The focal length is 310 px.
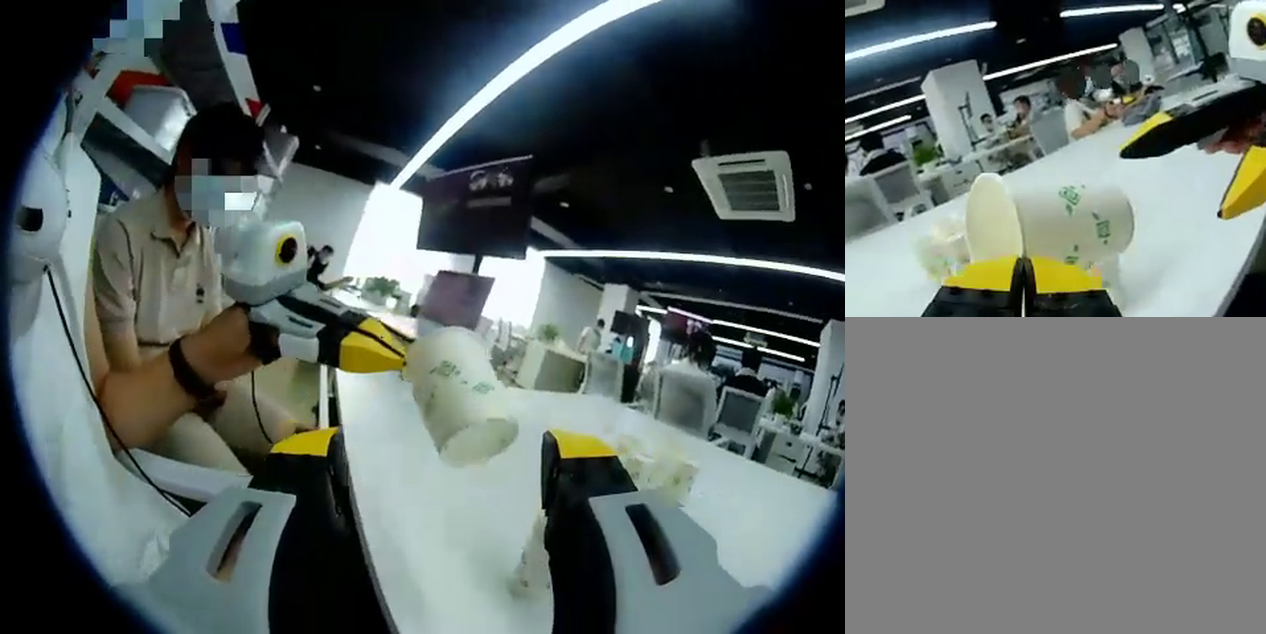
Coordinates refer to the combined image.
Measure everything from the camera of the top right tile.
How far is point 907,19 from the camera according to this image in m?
3.04

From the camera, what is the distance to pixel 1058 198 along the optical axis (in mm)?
162

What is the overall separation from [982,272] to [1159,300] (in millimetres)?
263

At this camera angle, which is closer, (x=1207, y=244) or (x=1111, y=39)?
(x=1207, y=244)

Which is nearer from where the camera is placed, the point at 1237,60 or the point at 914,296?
the point at 1237,60

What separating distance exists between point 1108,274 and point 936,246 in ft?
1.03

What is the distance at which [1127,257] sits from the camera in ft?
1.34

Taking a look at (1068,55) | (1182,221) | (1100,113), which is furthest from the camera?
(1068,55)

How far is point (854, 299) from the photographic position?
0.49 m

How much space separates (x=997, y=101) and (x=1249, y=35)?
5050 mm

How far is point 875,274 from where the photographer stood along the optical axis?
2.015 feet

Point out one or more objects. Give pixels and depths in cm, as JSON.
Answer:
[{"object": "white paper cup", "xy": [1070, 222], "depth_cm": 16.0}, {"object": "white table", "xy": [862, 299], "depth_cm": 49.0}]

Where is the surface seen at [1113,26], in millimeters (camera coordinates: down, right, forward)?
(-2351, 1084, 5103)

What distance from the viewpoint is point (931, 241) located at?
1.600 feet

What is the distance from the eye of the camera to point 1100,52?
515.0 centimetres

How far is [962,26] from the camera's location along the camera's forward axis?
12.405ft

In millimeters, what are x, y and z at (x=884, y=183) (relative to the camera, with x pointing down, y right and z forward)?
(217, -1236, 1975)

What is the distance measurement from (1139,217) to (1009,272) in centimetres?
44.9
